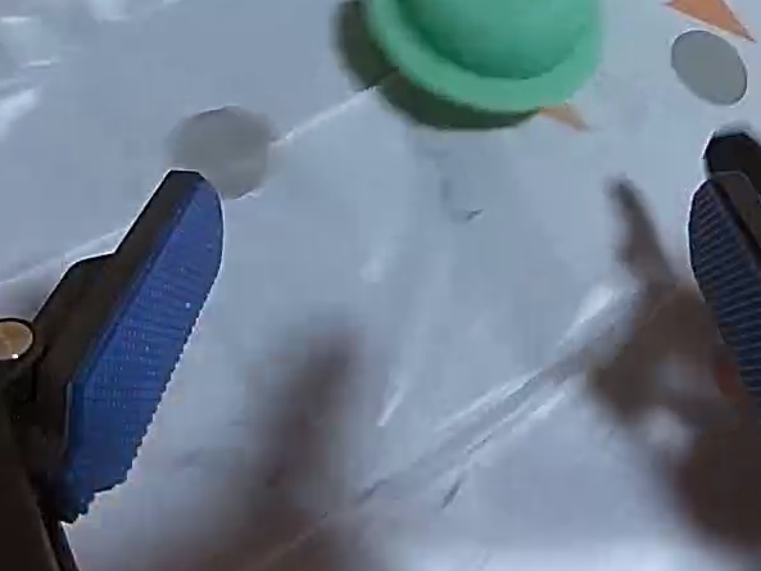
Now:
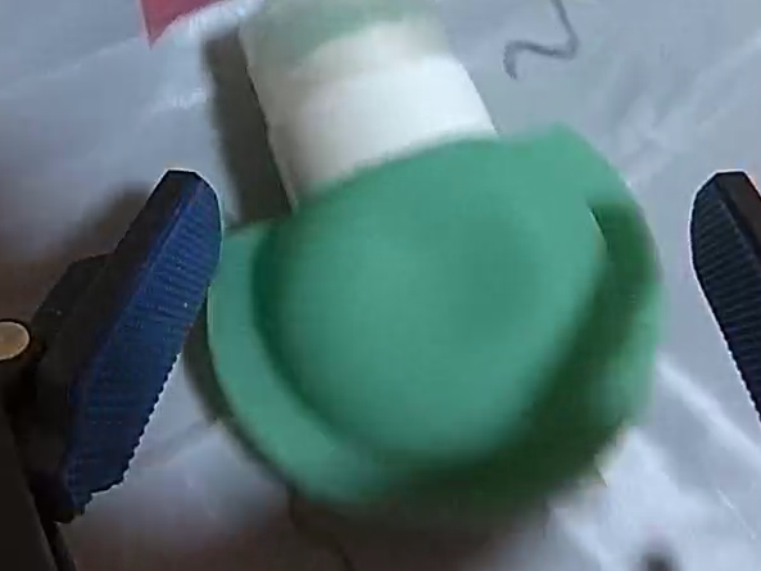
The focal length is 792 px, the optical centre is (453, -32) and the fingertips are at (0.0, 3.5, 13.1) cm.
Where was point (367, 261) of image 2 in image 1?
out of view
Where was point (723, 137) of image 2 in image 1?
out of view
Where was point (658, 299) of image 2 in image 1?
[606, 27]
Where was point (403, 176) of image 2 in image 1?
out of view
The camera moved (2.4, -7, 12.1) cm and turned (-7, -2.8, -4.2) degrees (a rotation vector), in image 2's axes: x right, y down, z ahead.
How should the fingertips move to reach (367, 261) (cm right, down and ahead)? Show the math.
Same point in image 1: out of view, so can't triangulate
Depth by eye ≈ 10.5 cm
Right of the camera ≈ -1.2 cm
Down from the camera ≈ 4.1 cm
Offset = (right, down, depth) - fingertips = (-1.2, 4.1, 10.5) - (0.0, 3.5, 13.1) = (-1.2, 0.6, -2.6) cm
Would the fingertips close on that exact spot? maybe
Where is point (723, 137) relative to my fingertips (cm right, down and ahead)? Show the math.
Same point in image 1: out of view, so can't triangulate
Depth by eye ≈ 16.4 cm
Right of the camera ≈ 5.9 cm
Down from the camera ≈ 3.7 cm
Offset = (right, down, depth) - fingertips = (5.9, 3.7, 16.4) - (0.0, 3.5, 13.1) = (5.9, 0.2, 3.3) cm
Would the fingertips close on that exact spot? no
